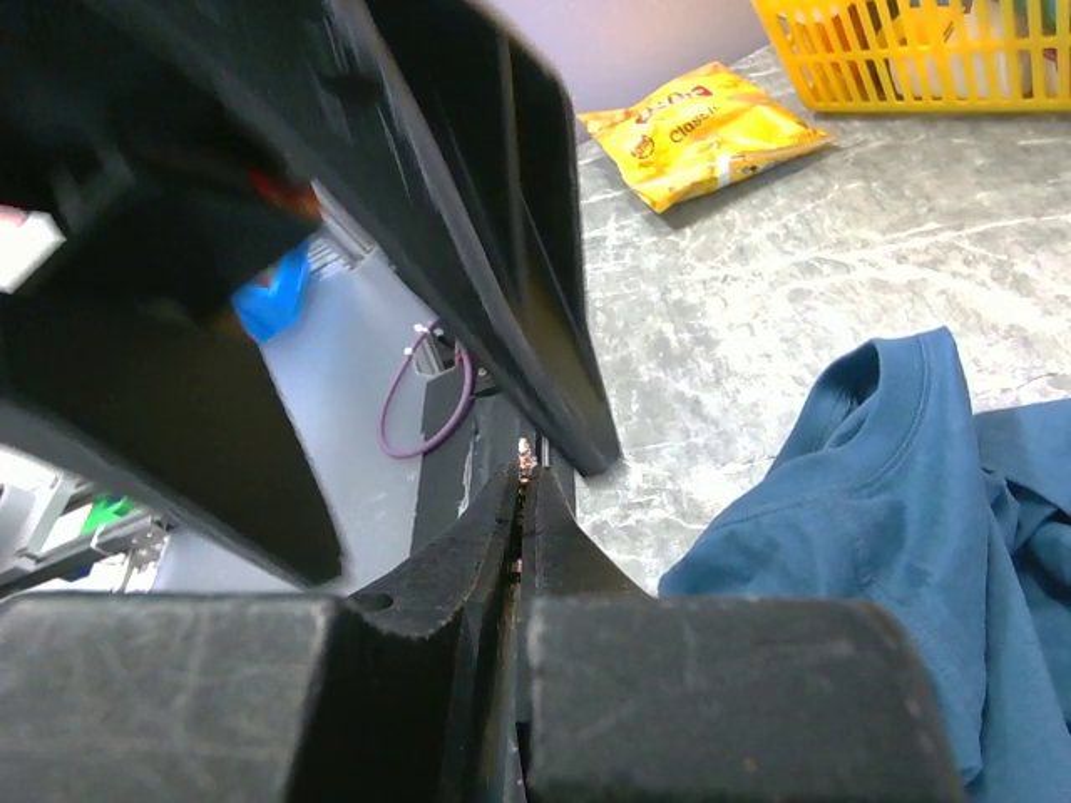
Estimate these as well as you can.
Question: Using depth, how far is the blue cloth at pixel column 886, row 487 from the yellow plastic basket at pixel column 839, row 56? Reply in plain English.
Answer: It's about 39.4 cm.

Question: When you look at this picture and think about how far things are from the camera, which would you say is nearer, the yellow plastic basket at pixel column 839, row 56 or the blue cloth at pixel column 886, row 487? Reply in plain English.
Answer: Should be the blue cloth.

